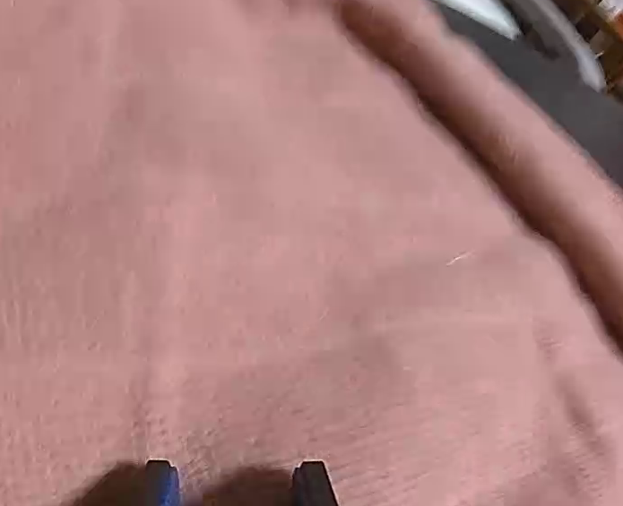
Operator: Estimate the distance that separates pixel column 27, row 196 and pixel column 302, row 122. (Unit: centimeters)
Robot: Somewhere around 11.9 centimeters.
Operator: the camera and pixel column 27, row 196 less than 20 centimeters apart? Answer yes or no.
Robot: Yes
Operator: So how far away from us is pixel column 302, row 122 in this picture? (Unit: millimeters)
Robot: It's about 224 millimeters away.
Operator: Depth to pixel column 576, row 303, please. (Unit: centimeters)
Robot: Estimated at 25.8 centimeters.
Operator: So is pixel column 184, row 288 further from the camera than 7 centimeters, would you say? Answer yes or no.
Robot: Yes
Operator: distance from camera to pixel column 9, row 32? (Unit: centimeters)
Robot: Approximately 17.2 centimeters.
